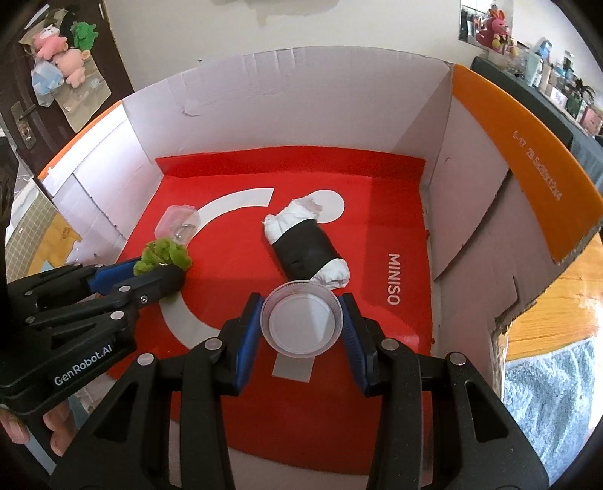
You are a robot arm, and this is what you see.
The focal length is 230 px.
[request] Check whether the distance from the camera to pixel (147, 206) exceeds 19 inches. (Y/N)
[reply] N
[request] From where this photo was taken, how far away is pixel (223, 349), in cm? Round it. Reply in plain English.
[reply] From where the picture was taken, pixel (223, 349) is about 7 centimetres away.
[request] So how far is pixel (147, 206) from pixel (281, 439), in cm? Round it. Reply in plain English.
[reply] The distance of pixel (147, 206) from pixel (281, 439) is about 23 centimetres.
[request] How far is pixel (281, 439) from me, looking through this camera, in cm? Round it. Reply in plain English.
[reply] In camera coordinates, pixel (281, 439) has a depth of 8 centimetres.
